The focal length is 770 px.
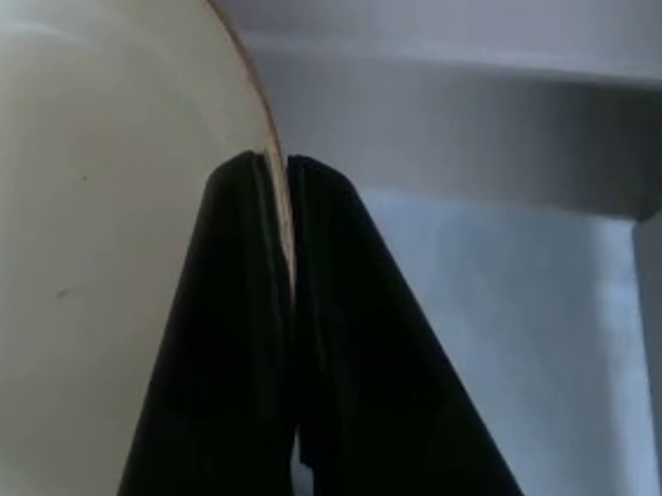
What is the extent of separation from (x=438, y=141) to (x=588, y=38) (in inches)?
11.14

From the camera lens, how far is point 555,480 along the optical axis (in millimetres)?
713

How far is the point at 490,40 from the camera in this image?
361 mm

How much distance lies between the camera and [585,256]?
29.00 inches

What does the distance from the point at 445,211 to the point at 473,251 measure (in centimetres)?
4.6

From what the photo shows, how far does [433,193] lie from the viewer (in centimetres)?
63.6

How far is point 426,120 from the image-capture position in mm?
641

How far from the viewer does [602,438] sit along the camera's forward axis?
71.3 cm

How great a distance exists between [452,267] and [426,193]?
135 mm

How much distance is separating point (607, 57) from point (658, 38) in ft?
0.07

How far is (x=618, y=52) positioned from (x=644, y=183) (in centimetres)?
27.9

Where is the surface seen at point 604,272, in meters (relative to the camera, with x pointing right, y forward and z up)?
(0.240, 0.732, -0.021)

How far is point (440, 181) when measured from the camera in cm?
63.5

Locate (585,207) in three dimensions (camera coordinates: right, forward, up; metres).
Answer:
(0.191, 0.620, 0.032)

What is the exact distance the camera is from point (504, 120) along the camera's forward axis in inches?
24.94

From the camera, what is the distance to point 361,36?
370 millimetres

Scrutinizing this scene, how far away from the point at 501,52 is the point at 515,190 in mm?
277

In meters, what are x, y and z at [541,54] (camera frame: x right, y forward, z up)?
(0.093, 0.358, 0.087)
